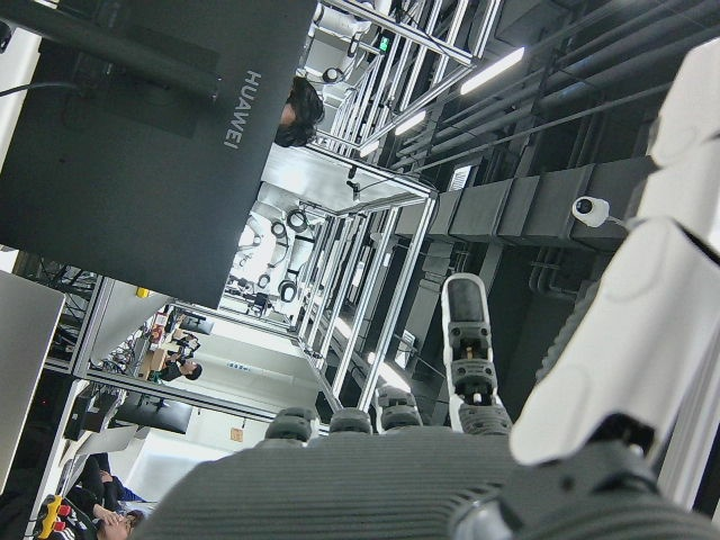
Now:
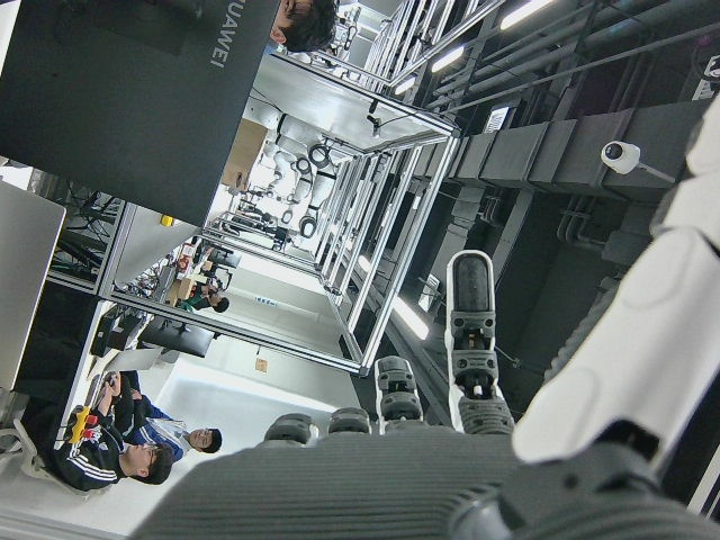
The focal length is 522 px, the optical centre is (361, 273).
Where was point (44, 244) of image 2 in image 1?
[43, 332]
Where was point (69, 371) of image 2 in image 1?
[40, 458]
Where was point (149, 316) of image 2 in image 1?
[123, 393]
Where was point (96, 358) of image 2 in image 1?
[69, 442]
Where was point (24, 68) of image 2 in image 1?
[28, 154]
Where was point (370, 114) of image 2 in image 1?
[350, 179]
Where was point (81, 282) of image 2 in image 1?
[55, 362]
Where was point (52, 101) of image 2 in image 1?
[58, 187]
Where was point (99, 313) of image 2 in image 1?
[74, 393]
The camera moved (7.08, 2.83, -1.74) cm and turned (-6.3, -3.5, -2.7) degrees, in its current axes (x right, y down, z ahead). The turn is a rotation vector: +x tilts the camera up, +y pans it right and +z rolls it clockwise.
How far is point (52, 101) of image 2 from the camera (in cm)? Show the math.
Match in image 1: (58, 187)
Lens distortion: small
With the camera's turn undone = (58, 187) rotated by (6.3, 3.5, 2.7) degrees = (98, 117)
Disparity in x = 98 - 52 = 46 px
Pixels from centre = 98 - 361 = -263 px
Depth = (focal length * move right - pixels from centre * move ahead) / disparity = (522 * 7.08 - (-263) * (-1.74)) / 46 = (3695.76 - 457.62) / 46 = 3238.14 / 46 = 70.4 cm
